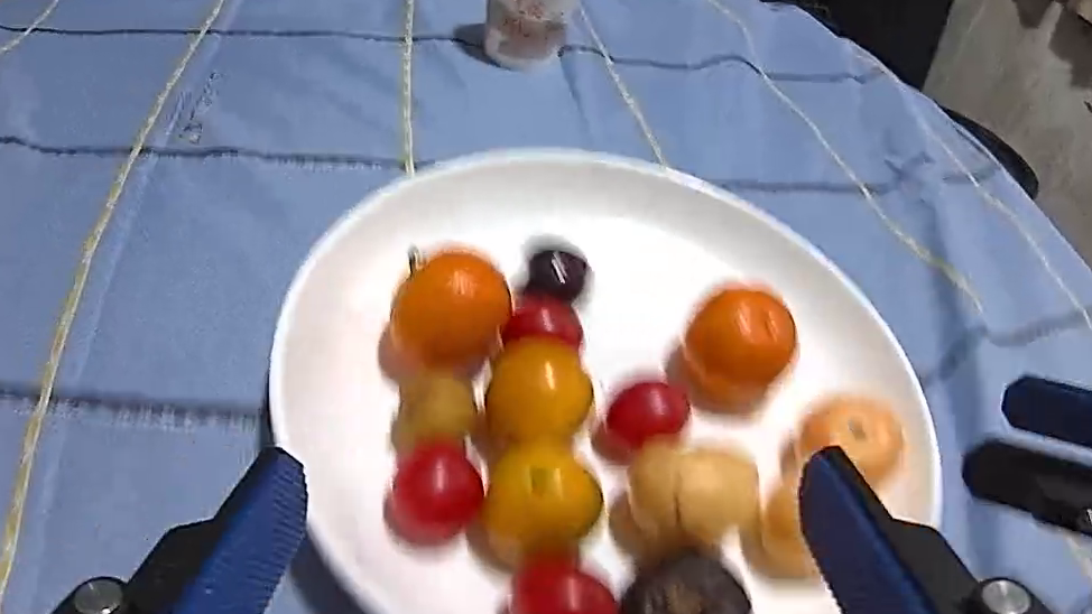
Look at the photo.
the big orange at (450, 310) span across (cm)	3.9
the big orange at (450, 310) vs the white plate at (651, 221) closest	big orange
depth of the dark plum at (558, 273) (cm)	26.9
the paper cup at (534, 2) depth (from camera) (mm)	436
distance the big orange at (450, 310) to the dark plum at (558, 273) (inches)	2.2
